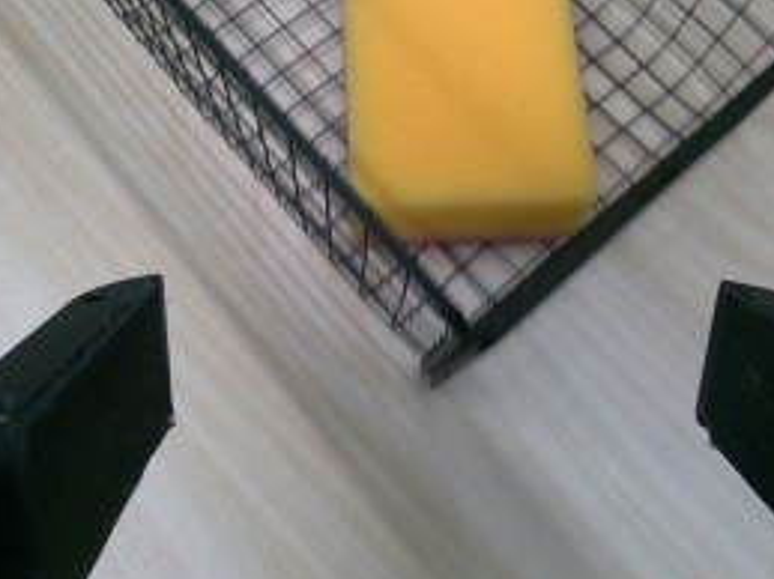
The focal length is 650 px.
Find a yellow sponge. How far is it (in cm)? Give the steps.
Location: (470, 147)
Endpoints: (347, 73), (577, 64)
Size in pixels = √((577 - 347)² + (73 - 64)²) = 230 px
Actual size ≈ 6.8 cm
Depth = focal length · actual size / size in pixels = 650 · 6.8 / 230 = 19.2 cm
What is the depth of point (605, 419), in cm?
19.6
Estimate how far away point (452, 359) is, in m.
0.187
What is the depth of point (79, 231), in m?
0.205
